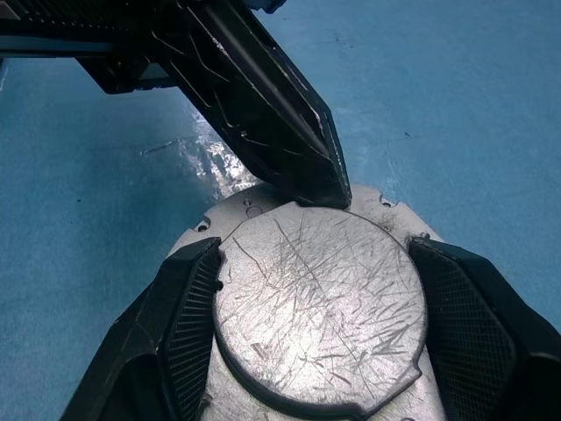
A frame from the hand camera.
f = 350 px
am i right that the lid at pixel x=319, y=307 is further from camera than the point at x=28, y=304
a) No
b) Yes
a) No
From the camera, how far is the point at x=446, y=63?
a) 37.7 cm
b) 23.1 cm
b) 23.1 cm
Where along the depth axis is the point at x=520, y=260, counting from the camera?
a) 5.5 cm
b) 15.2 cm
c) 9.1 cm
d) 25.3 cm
b) 15.2 cm
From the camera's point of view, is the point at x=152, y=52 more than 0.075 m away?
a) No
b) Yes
b) Yes
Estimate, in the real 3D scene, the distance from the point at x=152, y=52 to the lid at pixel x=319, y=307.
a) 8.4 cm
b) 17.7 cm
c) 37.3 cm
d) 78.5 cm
a) 8.4 cm
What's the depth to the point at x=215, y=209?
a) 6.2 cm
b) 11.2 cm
b) 11.2 cm
